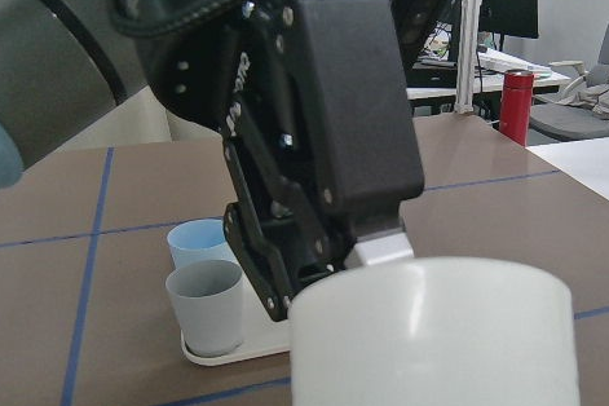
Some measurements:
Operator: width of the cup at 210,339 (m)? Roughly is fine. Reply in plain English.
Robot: The span of the cup at 210,339 from edge to edge is 0.07 m.
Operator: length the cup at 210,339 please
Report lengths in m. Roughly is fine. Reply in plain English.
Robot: At full length, the cup at 210,339 measures close to 0.10 m.
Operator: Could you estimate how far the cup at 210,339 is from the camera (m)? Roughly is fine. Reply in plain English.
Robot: By my estimate, the cup at 210,339 is 0.62 m from the camera.
